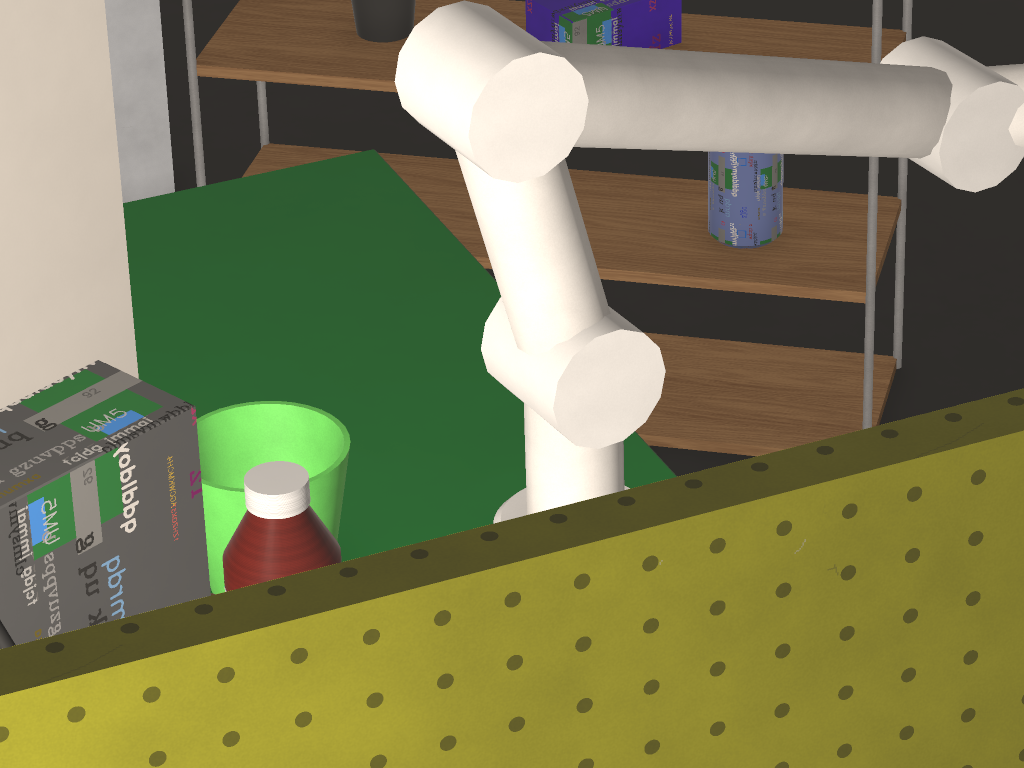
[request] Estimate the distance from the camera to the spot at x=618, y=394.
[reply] 1.78 metres
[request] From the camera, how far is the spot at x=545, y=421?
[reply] 1.79 metres
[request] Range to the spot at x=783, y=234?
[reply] 3.61 metres
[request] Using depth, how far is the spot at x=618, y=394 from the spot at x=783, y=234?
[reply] 1.86 metres
